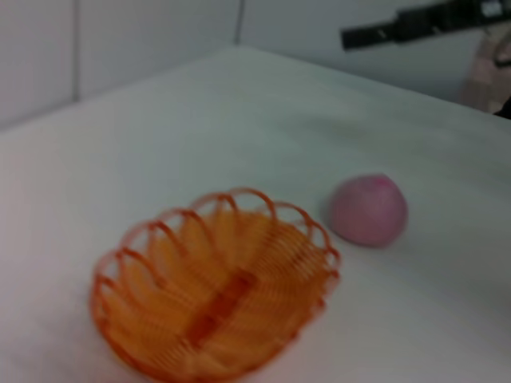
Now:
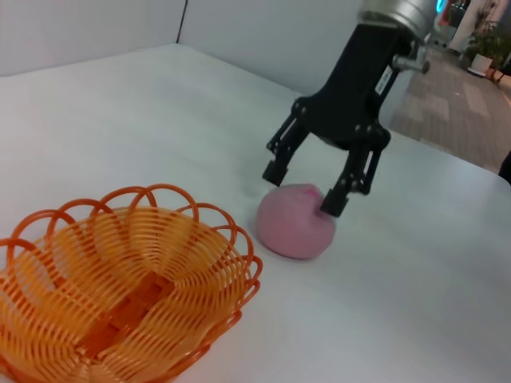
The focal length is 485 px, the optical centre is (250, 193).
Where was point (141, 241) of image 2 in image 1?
[226, 241]
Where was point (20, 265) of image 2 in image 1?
[129, 271]
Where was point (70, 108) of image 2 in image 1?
[148, 121]
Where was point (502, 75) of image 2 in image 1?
out of view
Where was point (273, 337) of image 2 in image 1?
[355, 323]
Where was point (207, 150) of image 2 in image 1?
[276, 147]
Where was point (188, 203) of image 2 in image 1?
[265, 204]
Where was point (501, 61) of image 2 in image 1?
out of view
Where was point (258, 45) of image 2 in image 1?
[316, 36]
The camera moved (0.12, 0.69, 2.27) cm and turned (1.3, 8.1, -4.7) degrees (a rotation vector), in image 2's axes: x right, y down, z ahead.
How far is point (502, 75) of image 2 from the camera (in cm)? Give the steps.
Match in image 1: out of view, so can't triangulate
Depth by eye ~ 571.2 cm
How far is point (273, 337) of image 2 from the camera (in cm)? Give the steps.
Match in image 1: (355, 323)
Lens distortion: small
Without the rotation = (355, 323) rotated by (-1.3, -8.1, 4.7) degrees = (274, 338)
Shift in x = 274 - 273 = 1 px, too small to triangulate
Depth by eye ~ 31.2 cm
